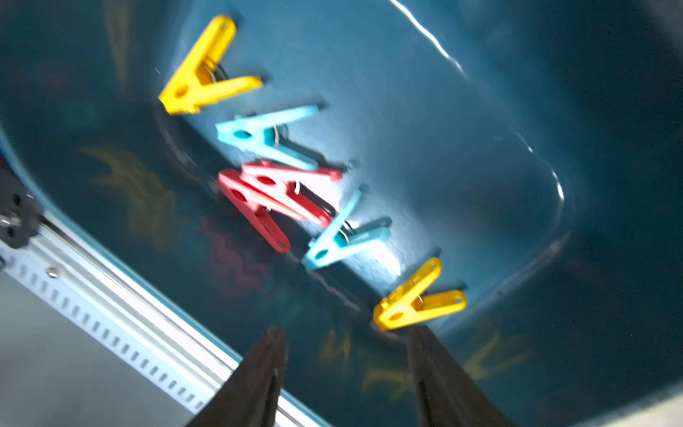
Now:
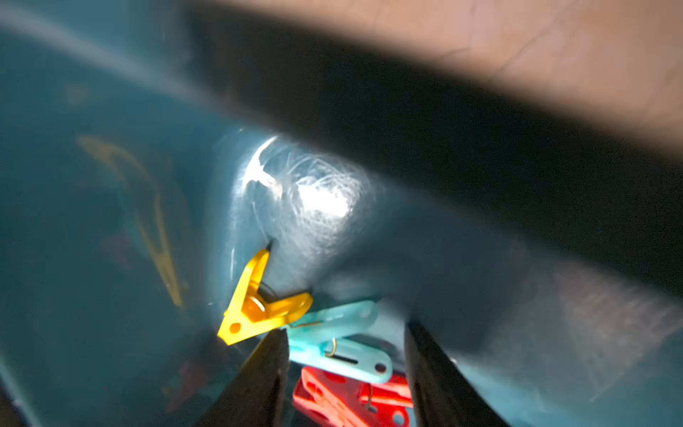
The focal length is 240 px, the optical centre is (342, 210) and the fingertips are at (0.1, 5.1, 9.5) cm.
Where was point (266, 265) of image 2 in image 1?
[229, 41]
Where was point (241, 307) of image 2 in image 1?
[193, 70]
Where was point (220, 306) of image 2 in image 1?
[165, 77]
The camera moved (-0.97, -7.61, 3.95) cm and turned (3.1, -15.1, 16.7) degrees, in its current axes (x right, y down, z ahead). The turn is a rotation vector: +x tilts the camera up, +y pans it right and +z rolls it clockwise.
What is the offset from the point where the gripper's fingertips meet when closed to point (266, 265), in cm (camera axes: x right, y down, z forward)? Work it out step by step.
Match in image 1: (229, 41)
Lens distortion: small, but non-square pixels can throw off triangulation
Estimated depth ≈ 10.5 cm
Right of the camera ≈ -3.3 cm
Down from the camera ≈ 2.2 cm
Offset = (right, down, depth) − fingertips = (-3.3, 2.2, 10.5) − (0.1, 5.1, 9.5) = (-3.4, -2.9, 1.0) cm
Is that point where the fingertips would close? no
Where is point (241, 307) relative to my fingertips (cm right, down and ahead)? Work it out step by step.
Match in image 1: (193, 70)
Lens distortion: small, but non-square pixels can throw off triangulation
Estimated depth ≈ 10.2 cm
Right of the camera ≈ -4.3 cm
Down from the camera ≈ 3.9 cm
Offset = (right, down, depth) − fingertips = (-4.3, 3.9, 10.2) − (0.1, 5.1, 9.5) = (-4.4, -1.2, 0.7) cm
Is that point where the fingertips would close? maybe
